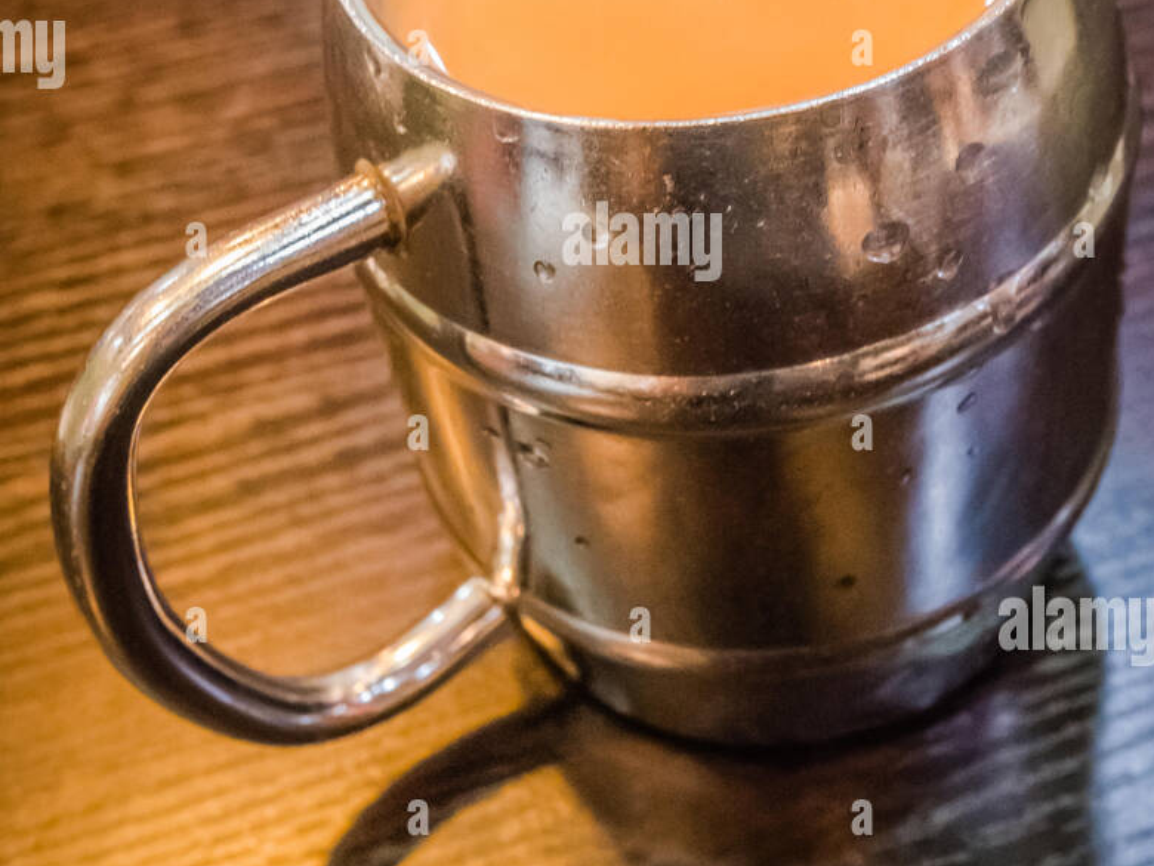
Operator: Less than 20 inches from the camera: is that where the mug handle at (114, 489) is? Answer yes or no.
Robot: yes
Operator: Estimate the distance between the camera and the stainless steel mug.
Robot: The depth is 9.1 inches.
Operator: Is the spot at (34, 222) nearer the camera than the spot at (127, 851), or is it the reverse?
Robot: The nearer one is the spot at (127, 851).
